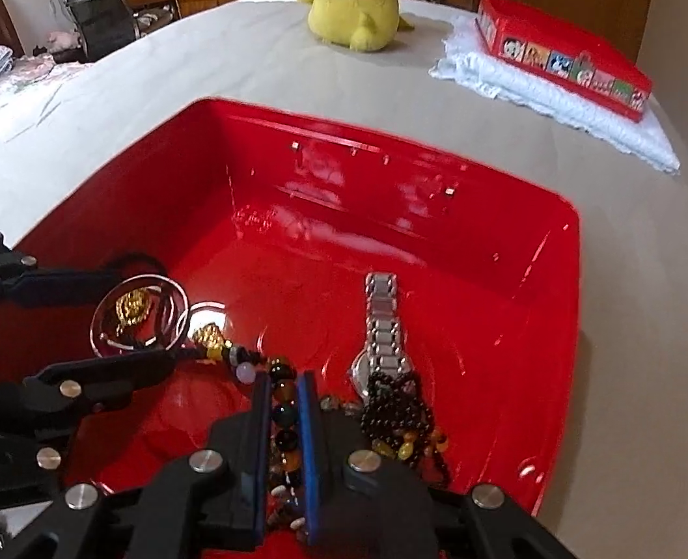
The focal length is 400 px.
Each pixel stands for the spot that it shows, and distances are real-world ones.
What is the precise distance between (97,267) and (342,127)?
0.17m

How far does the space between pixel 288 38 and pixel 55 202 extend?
1.361 ft

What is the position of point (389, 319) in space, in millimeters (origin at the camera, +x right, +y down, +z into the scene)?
(24, 20, 205)

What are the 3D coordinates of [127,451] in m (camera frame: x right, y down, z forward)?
(-0.100, 0.083, 0.157)

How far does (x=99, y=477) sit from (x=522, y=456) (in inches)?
7.24

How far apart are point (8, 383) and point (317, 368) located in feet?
0.46

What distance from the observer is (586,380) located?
19.3cm

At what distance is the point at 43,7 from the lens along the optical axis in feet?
5.30

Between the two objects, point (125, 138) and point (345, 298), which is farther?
point (125, 138)

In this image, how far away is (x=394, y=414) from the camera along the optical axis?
15.2 cm

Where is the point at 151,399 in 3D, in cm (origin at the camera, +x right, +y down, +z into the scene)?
(-9.4, 6.0, 17.5)

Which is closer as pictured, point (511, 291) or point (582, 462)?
point (582, 462)

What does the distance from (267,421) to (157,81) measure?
0.47m

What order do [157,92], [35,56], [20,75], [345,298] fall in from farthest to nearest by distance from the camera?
[35,56] → [20,75] → [157,92] → [345,298]

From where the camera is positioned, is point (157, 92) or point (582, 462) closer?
point (582, 462)

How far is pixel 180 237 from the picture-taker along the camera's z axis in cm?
24.6

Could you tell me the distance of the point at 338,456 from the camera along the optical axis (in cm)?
8.2

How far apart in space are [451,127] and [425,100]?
0.185 feet

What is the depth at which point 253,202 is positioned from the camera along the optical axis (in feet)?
0.88

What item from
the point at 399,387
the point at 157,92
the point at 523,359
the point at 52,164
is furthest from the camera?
the point at 157,92

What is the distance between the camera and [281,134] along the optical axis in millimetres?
239

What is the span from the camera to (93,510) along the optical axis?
0.05m

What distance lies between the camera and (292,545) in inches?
5.43
